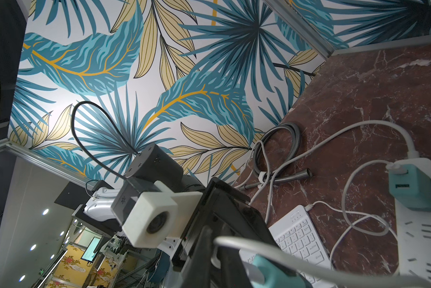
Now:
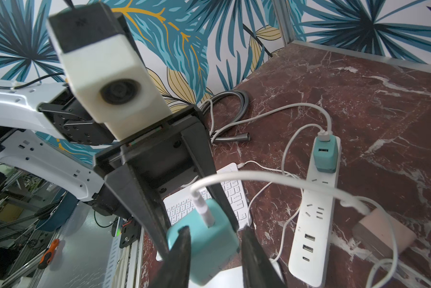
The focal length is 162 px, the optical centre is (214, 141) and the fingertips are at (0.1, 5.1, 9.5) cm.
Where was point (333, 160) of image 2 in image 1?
[423, 197]
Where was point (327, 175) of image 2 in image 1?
[426, 215]
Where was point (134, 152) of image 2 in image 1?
[190, 243]
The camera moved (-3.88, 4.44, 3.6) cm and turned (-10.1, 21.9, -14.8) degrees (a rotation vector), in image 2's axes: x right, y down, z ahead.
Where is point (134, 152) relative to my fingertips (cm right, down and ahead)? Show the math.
In image 1: (190, 243)
Lens distortion: small, but non-square pixels can throw off triangulation
Depth ≈ 13.1 cm
Right of the camera = (x - centre x) * depth / focal length = (134 - 214) * 13.1 / 162 = -6.5 cm
Down from the camera = (y - centre y) * depth / focal length = (152 - 141) * 13.1 / 162 = 0.9 cm
Offset = (right, down, depth) - fingertips = (-6.5, 0.9, 13.1) - (0.1, 5.1, 9.5) = (-6.6, -4.2, 3.6) cm
Between the fingers? no
